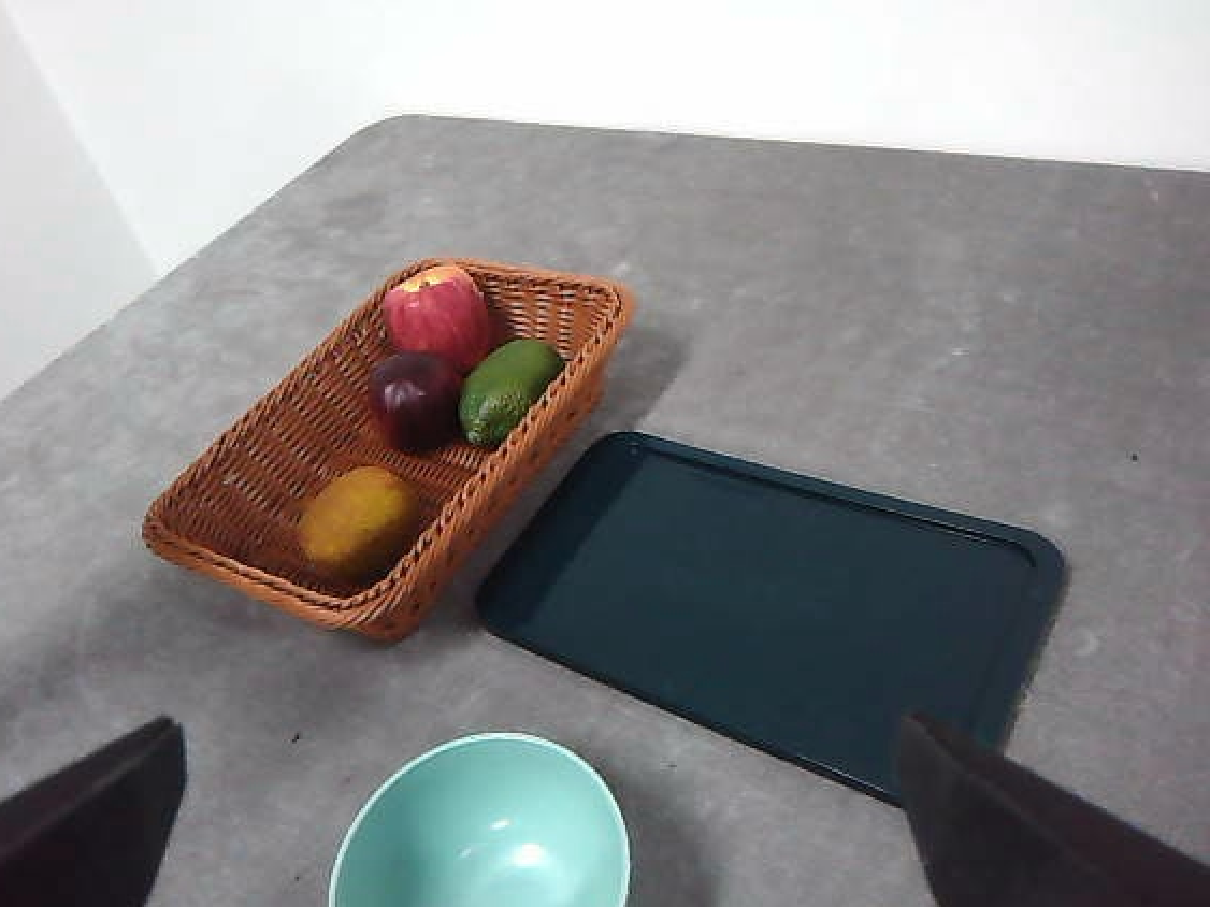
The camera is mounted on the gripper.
(1) Please tell me the depth of the yellow-brown fruit as seen from the camera.
Solution: approximately 540 millimetres
(2) Can you see whether the green fruit at (512, 387) or the dark tray is farther from the camera?
Solution: the green fruit
(3) What distance is the dark red-purple fruit at (411, 392) from the camera at?
Solution: approximately 592 millimetres
(4) Report the depth value at the red fruit at (441, 312).
Solution: approximately 624 millimetres
(5) Whats the length of the green fruit at (512, 387)
Solution: approximately 77 millimetres
